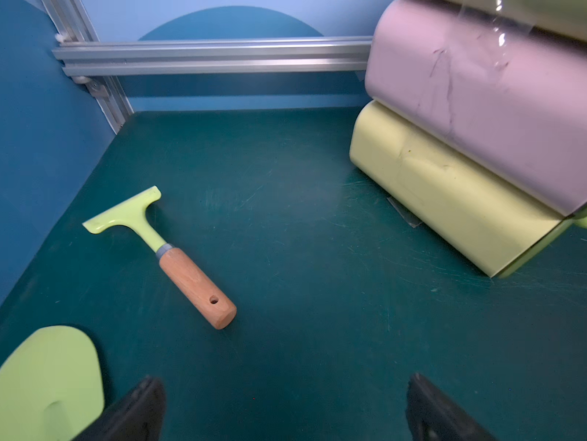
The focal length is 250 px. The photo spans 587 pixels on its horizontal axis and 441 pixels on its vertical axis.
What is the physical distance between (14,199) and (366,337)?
39.3 centimetres

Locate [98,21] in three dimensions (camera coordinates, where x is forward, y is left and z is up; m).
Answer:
(0.356, 0.279, 0.266)

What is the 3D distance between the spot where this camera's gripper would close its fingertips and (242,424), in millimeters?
105

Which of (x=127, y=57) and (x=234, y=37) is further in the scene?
(x=234, y=37)

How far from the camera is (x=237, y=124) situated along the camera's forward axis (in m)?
0.390

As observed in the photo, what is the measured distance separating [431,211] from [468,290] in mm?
71

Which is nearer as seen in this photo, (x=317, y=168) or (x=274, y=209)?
(x=274, y=209)

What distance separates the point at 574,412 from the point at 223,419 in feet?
0.785

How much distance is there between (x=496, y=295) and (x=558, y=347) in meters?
0.048

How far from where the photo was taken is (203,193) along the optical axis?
295 mm

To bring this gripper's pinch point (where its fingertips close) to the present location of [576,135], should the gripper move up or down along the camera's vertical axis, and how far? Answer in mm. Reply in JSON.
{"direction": "up", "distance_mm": 97}

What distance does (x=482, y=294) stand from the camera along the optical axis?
21.6 centimetres

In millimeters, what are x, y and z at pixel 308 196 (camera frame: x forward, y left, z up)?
(290, -17, 26)

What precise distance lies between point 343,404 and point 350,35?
0.442 m

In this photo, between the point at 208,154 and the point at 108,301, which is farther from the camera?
the point at 208,154

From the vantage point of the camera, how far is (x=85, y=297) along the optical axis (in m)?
0.216

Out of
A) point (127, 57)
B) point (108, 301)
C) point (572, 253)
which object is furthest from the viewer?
point (127, 57)

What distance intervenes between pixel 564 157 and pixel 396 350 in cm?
15.3

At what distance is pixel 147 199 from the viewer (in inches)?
9.74

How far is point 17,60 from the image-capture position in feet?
0.937

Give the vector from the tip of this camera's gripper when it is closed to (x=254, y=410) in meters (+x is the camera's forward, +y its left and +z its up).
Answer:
(0.072, 0.024, -0.069)

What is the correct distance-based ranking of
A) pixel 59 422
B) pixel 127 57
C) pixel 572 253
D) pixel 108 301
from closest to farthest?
pixel 59 422
pixel 108 301
pixel 572 253
pixel 127 57

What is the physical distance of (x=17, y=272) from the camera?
9.82 inches

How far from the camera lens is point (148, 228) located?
234 millimetres

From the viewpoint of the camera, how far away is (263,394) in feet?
0.558

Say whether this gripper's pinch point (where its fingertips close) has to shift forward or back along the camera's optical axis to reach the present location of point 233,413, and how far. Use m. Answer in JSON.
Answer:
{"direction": "forward", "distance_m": 0.070}

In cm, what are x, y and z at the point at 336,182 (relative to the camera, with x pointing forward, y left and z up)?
(30.4, -5.2, 4.2)
